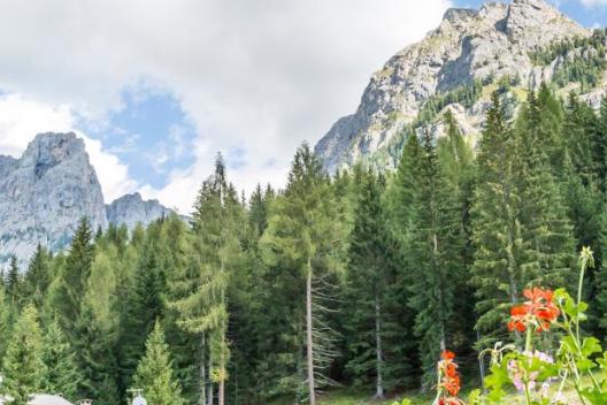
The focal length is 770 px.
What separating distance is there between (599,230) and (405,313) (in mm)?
6336

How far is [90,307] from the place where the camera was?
85.4 feet

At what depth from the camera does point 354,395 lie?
22522mm

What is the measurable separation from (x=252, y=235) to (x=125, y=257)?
16.9 feet

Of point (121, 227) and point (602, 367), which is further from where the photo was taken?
point (121, 227)

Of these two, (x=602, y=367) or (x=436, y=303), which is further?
(x=436, y=303)

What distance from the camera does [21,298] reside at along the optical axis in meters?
29.4

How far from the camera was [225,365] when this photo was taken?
76.9ft

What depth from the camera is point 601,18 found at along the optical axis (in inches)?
2841

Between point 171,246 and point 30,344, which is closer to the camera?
point 30,344

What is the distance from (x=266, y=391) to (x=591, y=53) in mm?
54182

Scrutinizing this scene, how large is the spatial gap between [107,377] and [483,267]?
12139 millimetres

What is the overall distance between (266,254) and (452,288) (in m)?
6.05

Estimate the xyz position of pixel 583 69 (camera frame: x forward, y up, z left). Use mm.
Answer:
(63873, 11615, -24446)

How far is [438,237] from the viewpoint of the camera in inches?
901

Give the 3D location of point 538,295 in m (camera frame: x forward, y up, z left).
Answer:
(1.39, -0.17, -0.44)

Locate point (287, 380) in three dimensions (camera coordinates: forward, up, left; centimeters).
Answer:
(2238, -504, 34)

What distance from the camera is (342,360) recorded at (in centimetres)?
2365

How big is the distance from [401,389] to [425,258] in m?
3.85

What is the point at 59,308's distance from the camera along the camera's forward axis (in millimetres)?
27679

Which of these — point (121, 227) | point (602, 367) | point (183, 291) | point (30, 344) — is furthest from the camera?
point (121, 227)

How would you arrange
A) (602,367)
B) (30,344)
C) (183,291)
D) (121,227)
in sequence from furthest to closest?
(121,227)
(183,291)
(30,344)
(602,367)

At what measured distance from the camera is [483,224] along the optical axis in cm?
2091
